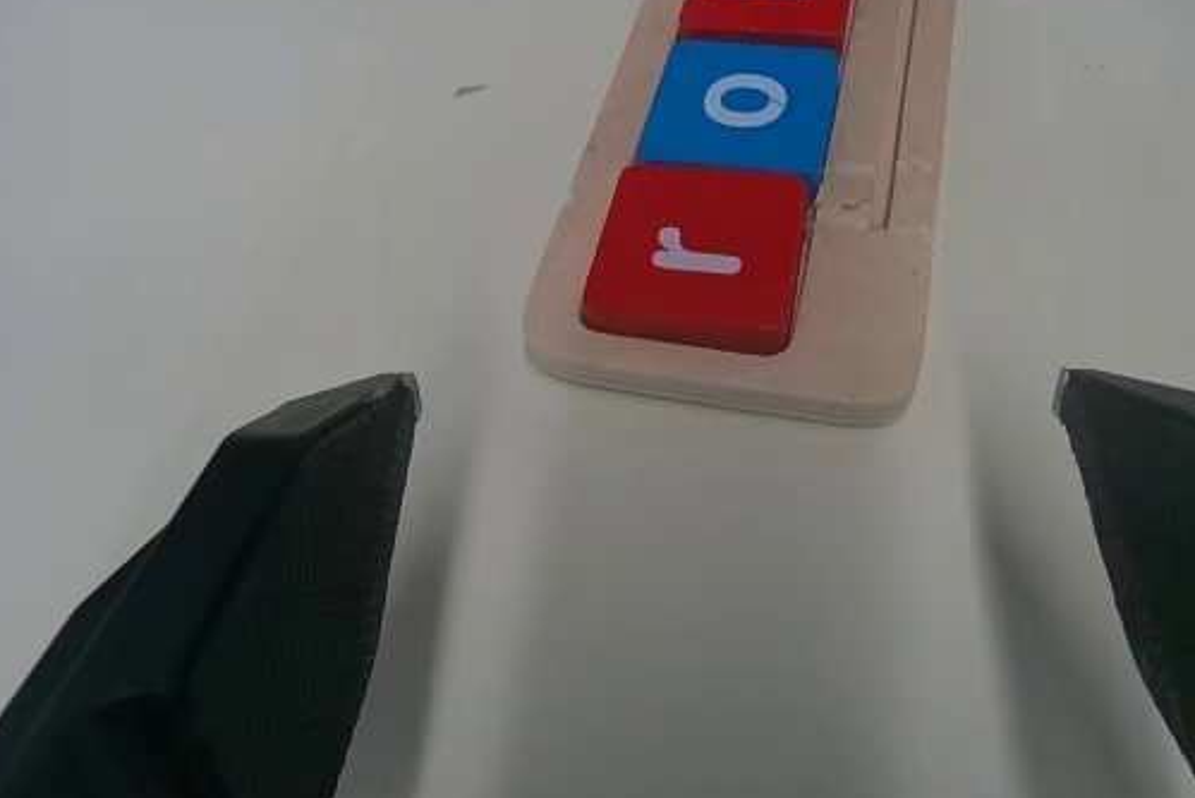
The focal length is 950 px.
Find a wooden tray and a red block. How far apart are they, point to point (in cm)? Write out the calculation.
Wooden tray: pixel (846, 367), depth ≈ 13.3 cm
Red block: pixel (698, 260), depth ≈ 14.0 cm
Gap across the image ≈ 2.6 cm
Depth gap = 14.0 - 13.3 = 0.7 cm
Total distance = √(gap across the image² + depth gap²) = √(2.6² + 0.7²) = 2.7 cm
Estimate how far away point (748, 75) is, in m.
0.16
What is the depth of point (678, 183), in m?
0.15
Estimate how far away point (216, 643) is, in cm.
6.2
